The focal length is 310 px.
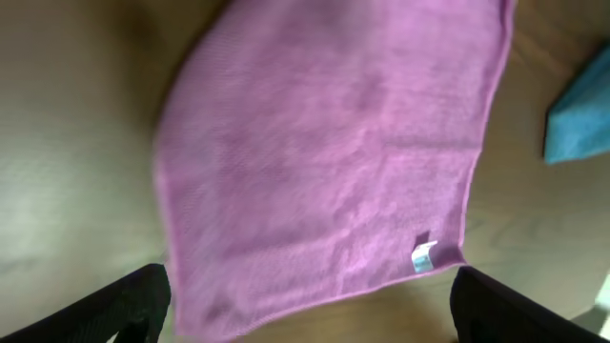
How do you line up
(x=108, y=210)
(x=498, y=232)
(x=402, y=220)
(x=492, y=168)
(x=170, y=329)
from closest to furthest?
(x=108, y=210)
(x=170, y=329)
(x=402, y=220)
(x=492, y=168)
(x=498, y=232)

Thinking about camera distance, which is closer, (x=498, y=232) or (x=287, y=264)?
(x=287, y=264)

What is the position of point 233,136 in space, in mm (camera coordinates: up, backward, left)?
(22, -193, 46)

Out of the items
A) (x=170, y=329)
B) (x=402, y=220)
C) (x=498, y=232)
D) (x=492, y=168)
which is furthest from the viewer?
(x=498, y=232)

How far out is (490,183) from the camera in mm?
353

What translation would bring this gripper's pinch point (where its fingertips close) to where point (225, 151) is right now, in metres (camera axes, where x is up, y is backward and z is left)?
(0.047, -0.098, 0.050)

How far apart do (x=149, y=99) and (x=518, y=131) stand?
1.220 ft

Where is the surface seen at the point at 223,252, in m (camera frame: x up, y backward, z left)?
(-0.055, -0.215, 0.058)

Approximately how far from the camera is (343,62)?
0.214m

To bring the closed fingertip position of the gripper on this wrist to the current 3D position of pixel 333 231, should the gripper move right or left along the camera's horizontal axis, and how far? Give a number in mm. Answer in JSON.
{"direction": "right", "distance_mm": 23}

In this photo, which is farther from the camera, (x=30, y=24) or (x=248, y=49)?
(x=248, y=49)

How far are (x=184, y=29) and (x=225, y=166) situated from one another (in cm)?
8.1

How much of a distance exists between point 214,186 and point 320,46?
0.373 feet

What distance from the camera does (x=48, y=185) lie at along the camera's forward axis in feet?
0.504

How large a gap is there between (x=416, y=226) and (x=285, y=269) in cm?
14.2

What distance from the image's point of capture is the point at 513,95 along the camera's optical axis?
0.322m

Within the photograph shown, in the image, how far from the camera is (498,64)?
0.968 ft

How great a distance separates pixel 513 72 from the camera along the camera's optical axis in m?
0.311

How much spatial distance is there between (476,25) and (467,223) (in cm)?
21.1

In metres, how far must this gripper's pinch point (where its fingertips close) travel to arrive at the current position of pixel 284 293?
0.173

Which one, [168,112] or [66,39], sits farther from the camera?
[168,112]

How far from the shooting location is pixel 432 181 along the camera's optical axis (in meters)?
0.299

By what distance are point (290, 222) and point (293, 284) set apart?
0.058 metres

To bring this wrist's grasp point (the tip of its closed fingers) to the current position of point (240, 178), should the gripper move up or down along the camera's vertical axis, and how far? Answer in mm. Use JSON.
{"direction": "up", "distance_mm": 30}

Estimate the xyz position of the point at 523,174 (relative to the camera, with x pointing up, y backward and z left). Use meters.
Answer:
(-0.003, -0.385, -0.272)

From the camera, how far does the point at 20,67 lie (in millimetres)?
136

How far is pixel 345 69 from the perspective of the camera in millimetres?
216
